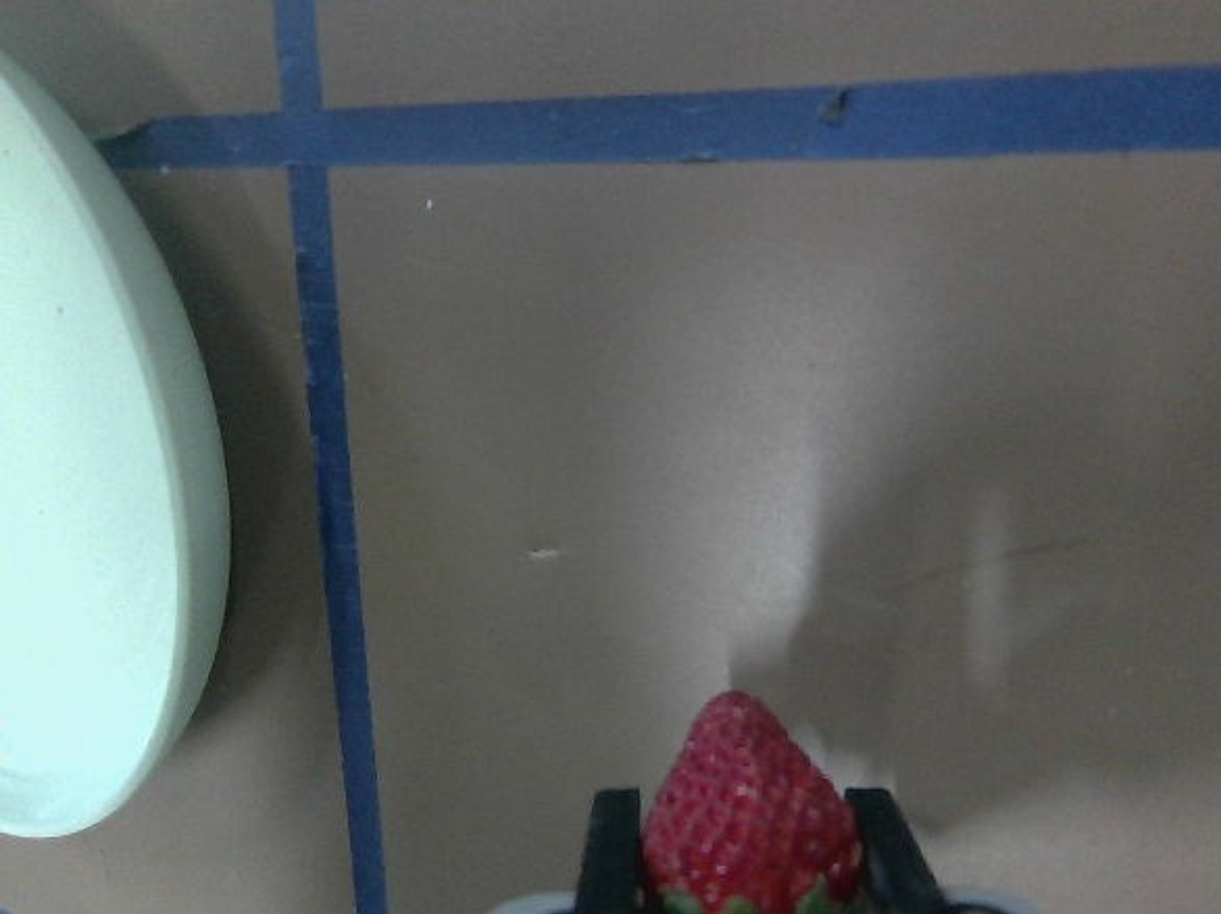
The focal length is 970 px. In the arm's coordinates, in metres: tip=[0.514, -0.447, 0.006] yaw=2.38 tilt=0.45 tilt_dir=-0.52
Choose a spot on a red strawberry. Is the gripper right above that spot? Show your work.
Red strawberry: pixel (751, 835)
Where the gripper would land: (743, 850)
Offset right in the picture ≈ 0.010 m
Offset up in the picture ≈ 0.017 m
Picture right, in the arm's axes = (cos(yaw), sin(yaw)) = (cos(2.38), sin(2.38)) = (-0.724, 0.690)
Picture up, in the arm's axes = (-sin(yaw), cos(yaw)) = (-0.690, -0.724)
Move = offset right × picture right + offset up × picture up = 0.010 × (-0.724, 0.690) + 0.017 × (-0.690, -0.724) = (-0.019, -0.005) m
New position = tip + move = (0.514, -0.447) + (-0.019, -0.005) = (0.495, -0.452) m
Distance to move = √((-0.019)² + (-0.005)²) = 0.01965 m
Lined up (within 0.02 m)? 0.01965 < 0.02, so yes
